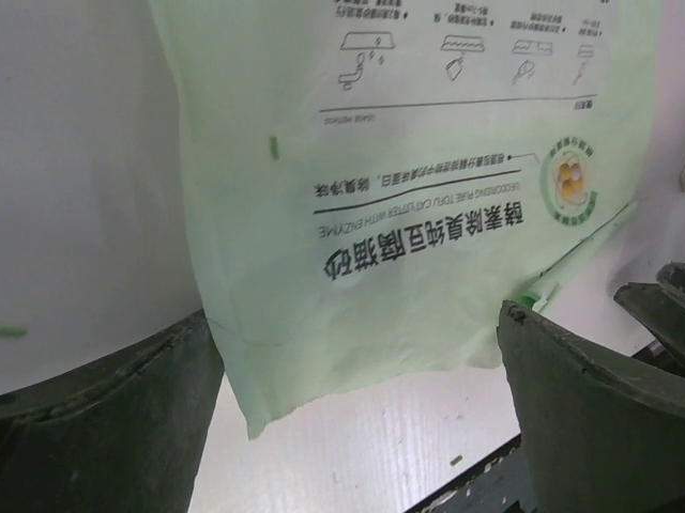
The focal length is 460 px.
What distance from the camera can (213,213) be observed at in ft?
0.46

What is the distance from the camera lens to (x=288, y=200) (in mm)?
153

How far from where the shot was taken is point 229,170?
0.14 meters

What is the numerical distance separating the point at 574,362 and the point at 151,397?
9.0 cm

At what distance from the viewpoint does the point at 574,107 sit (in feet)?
0.76

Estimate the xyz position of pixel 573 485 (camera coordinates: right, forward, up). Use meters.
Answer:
(0.049, 0.094, -0.048)

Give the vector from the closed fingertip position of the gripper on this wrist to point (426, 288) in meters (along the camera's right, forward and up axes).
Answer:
(0.030, 0.048, 0.005)

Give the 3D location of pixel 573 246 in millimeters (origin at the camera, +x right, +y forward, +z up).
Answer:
(129, 250, 6)

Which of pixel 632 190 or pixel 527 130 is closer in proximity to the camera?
pixel 527 130

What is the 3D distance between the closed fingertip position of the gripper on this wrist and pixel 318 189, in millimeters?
45

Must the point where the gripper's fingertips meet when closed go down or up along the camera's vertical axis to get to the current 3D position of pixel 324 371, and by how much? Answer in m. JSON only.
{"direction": "down", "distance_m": 0.024}

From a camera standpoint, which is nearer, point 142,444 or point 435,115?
point 142,444

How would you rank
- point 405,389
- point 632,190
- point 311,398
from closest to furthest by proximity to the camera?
point 311,398 < point 405,389 < point 632,190

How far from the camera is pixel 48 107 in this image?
0.398 feet

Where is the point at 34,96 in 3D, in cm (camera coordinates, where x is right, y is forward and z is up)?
(-7.7, 11.9, 4.0)

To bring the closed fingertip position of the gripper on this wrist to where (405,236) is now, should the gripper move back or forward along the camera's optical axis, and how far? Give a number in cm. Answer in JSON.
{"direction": "forward", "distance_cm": 3.9}

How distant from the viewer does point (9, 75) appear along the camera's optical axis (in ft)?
0.38

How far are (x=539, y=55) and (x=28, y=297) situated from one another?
0.702 feet

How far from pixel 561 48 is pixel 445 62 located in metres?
0.07

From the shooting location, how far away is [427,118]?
0.588 feet

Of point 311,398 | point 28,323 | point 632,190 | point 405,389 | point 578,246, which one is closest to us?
point 28,323

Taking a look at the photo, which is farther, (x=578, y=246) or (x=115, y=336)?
(x=578, y=246)

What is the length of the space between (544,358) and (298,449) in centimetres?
11.1

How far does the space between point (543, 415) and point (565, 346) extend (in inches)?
0.84

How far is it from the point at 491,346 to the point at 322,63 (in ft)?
0.51

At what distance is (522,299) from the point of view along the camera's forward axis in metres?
0.23

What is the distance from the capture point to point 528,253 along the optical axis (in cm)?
23.4
